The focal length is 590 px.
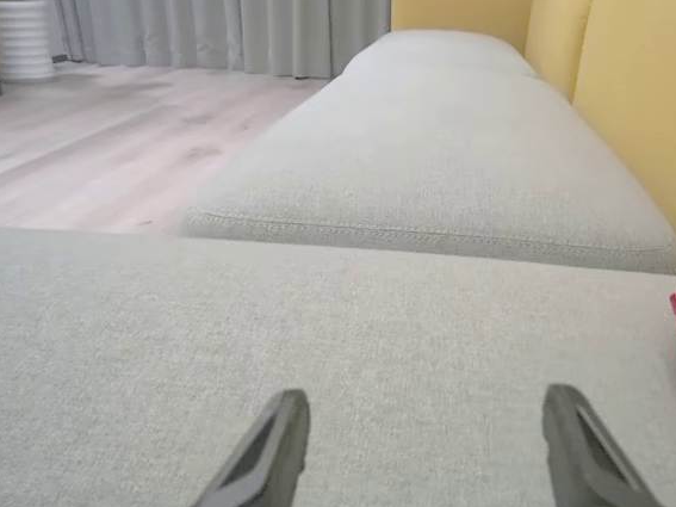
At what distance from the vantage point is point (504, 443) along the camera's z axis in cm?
23.3

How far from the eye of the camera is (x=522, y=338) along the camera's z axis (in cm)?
31.2

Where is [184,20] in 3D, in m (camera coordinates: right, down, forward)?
(-0.873, -1.327, 3.828)

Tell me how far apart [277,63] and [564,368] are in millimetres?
3756

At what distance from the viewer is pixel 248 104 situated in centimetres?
297.2

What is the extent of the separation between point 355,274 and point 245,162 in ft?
1.261

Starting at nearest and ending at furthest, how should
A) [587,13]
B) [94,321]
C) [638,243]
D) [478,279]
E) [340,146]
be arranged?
[94,321]
[478,279]
[638,243]
[340,146]
[587,13]

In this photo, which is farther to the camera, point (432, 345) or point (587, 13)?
point (587, 13)

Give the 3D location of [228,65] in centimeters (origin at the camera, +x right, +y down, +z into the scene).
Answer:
(-63.8, -110.6, 387.9)

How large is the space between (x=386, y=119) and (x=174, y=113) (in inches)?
79.31

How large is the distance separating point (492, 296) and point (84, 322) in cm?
23.3

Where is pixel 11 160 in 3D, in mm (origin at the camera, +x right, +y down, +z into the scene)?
(-1007, -276, 2032)

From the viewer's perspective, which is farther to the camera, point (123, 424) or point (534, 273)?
point (534, 273)

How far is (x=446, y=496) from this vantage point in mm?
207

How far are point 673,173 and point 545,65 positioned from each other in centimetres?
127.4

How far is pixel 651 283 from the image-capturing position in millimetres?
402

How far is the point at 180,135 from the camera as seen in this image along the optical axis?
93.06 inches

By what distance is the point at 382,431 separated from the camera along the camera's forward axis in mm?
241

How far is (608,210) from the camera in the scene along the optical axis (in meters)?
0.621

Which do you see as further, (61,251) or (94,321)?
(61,251)

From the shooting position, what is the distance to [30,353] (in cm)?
29.7

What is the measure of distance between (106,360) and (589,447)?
25.4cm

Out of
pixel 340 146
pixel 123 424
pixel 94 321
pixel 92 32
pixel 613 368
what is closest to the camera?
pixel 123 424
